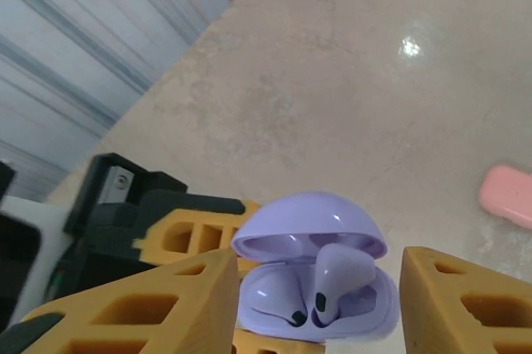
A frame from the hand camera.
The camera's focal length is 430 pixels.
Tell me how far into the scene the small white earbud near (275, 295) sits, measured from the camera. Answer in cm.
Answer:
12.1
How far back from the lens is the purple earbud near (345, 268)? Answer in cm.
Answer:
11.6
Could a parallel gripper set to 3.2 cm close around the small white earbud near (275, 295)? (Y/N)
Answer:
Y
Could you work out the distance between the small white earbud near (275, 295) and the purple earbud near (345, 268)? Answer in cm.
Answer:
2.2
